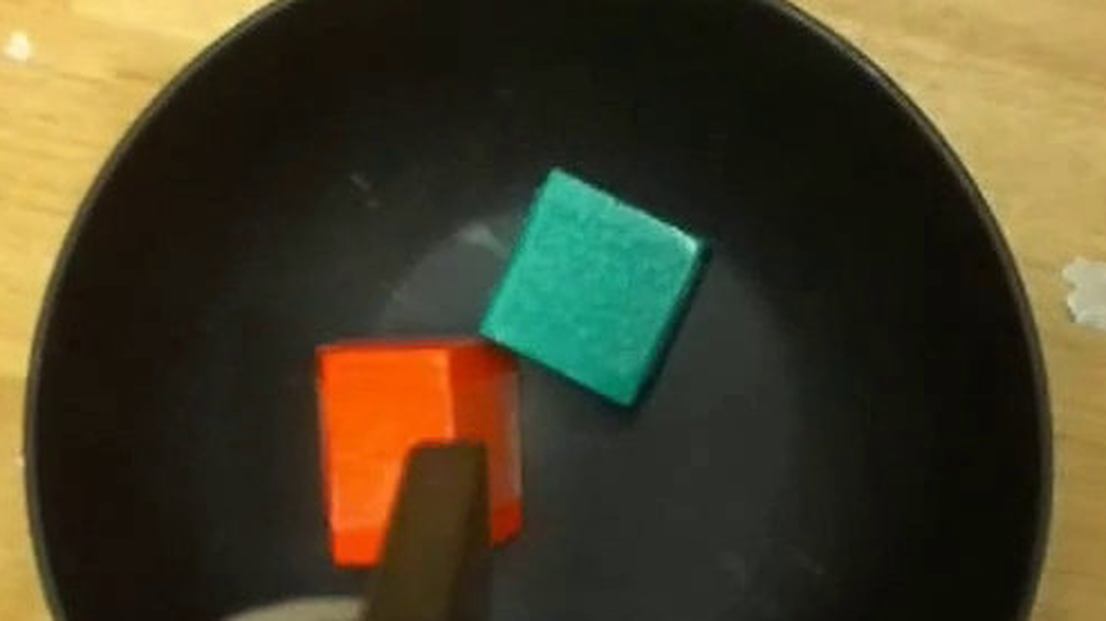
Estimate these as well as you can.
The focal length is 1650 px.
width of the green block @ (597, 288) (cm)	3
the red block @ (373, 433) → the bowl @ (817, 465) length (cm)	9
